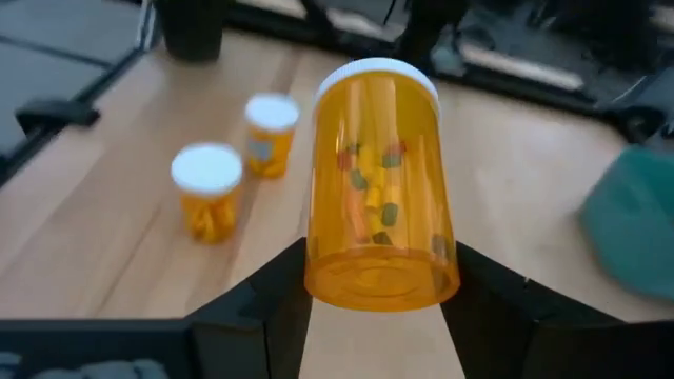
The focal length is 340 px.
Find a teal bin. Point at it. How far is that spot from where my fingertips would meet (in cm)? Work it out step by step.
Where the fingertips would meet: at (372, 249), depth ~ 10.9 cm
Teal bin: at (628, 206), depth ~ 31.5 cm
Ahead = object depth - fingertip depth = 31.5 - 10.9 = 20.6 cm
Right of the fingertips ~ 25.9 cm
Down from the fingertips ~ -0.4 cm
Distance = sqrt(ahead**2 + right**2 + down**2) = sqrt(20.6**2 + 25.9**2 + (-0.4)**2) = 33.1 cm
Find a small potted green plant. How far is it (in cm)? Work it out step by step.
Position in the image: (191, 17)
Edges: (163, 31), (221, 31)
Span in pixels = 221 - 163 = 58 px
Physical span ~ 6.5 cm
Depth = focal length * physical span / span in pixels = 340 * 6.5 / 58 = 38.1 cm
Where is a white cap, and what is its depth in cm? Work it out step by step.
Position in the image: (206, 167)
Edges: (172, 169), (241, 169)
Span in pixels = 241 - 172 = 69 px
Physical span ~ 4.4 cm
Depth = focal length * physical span / span in pixels = 340 * 4.4 / 69 = 21.7 cm
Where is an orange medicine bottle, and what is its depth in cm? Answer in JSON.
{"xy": [382, 267], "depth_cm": 7.8}
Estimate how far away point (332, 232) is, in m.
0.081
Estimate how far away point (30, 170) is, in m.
0.272
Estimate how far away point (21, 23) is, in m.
1.725
